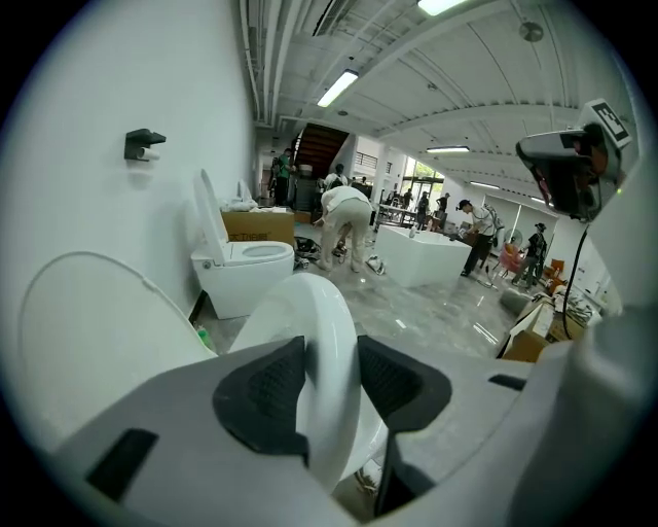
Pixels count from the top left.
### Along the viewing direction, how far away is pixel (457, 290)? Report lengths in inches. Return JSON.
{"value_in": 74.1}

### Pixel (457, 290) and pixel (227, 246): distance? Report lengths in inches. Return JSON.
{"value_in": 108.5}

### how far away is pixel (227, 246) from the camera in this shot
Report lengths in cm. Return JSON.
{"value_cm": 100.6}

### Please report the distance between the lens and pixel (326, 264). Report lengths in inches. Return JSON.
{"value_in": 72.8}

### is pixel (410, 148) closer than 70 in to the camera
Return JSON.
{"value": false}

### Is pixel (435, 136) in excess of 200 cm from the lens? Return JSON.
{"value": true}

